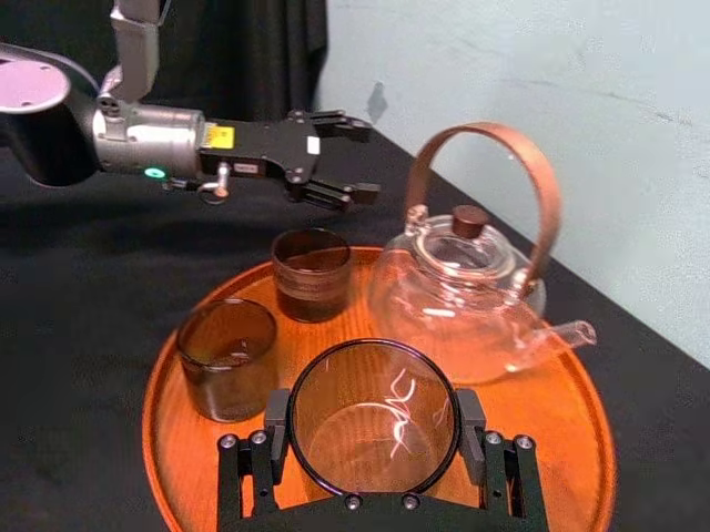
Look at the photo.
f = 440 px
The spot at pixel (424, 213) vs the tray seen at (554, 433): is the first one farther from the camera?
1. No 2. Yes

2

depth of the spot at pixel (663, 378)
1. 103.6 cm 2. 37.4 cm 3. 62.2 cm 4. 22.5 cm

2

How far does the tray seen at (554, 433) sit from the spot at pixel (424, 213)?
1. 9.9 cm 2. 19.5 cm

2

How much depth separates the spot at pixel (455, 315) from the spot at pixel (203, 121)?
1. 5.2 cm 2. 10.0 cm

1

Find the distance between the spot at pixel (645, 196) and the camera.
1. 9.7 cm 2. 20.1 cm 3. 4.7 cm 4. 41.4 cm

4

